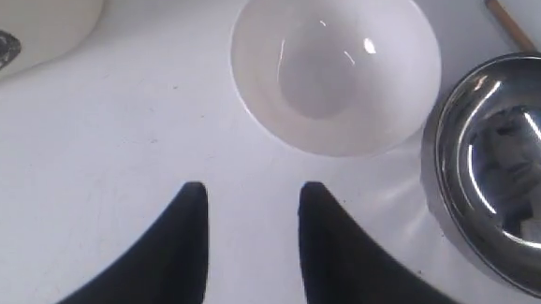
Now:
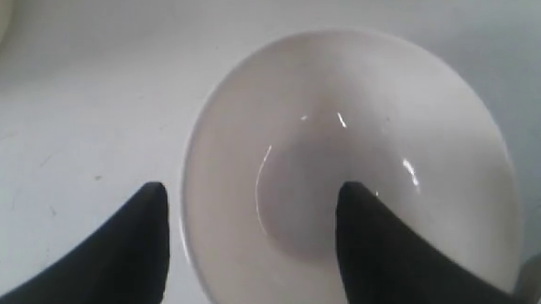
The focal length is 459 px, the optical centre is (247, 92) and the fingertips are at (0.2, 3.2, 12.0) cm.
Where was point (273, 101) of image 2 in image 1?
[278, 15]
